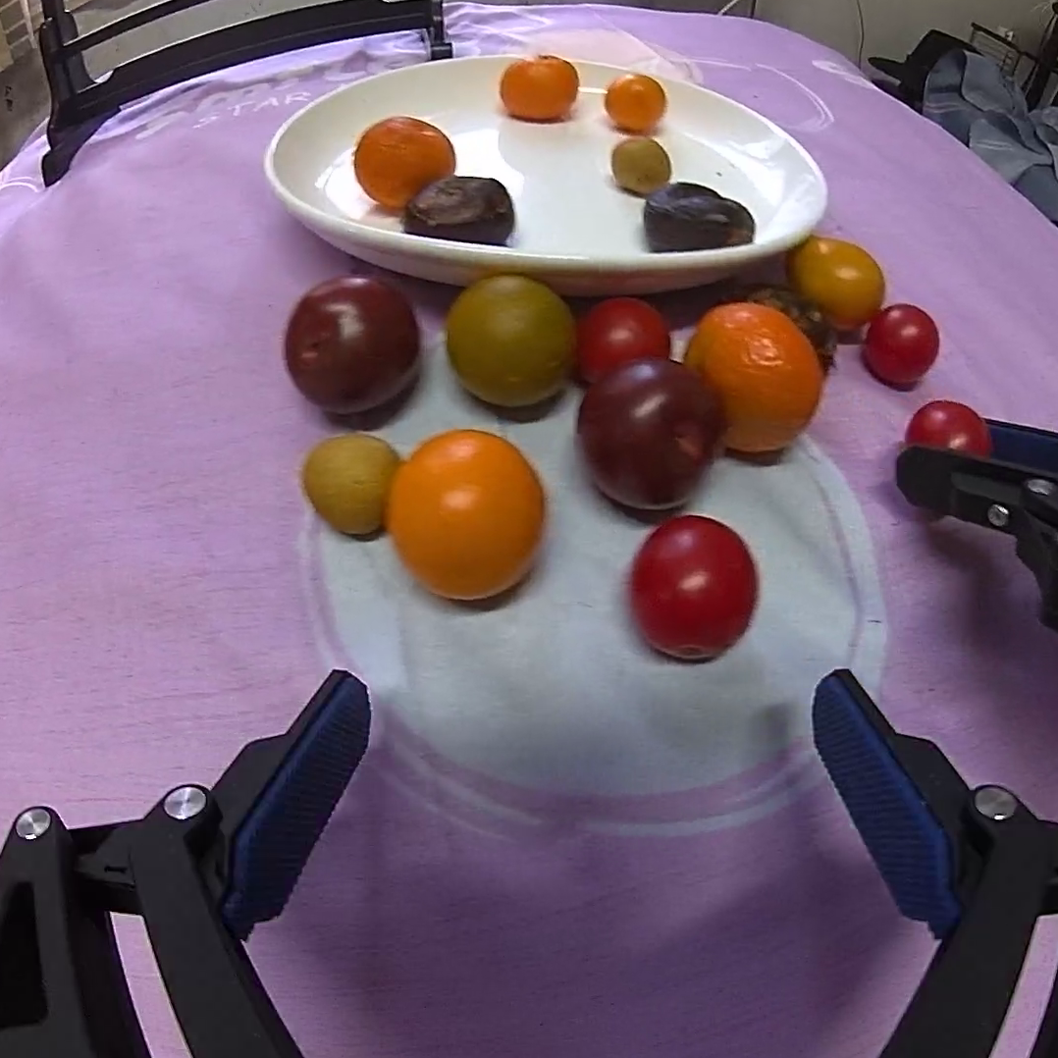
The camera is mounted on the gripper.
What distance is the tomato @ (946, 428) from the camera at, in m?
The depth is 0.153 m.

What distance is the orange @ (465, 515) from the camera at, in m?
The depth is 0.124 m.

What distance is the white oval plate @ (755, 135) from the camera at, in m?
The depth is 0.275 m.

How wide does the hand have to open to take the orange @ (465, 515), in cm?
About 3.6 cm across.

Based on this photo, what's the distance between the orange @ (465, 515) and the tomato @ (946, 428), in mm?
Just about 136 mm.

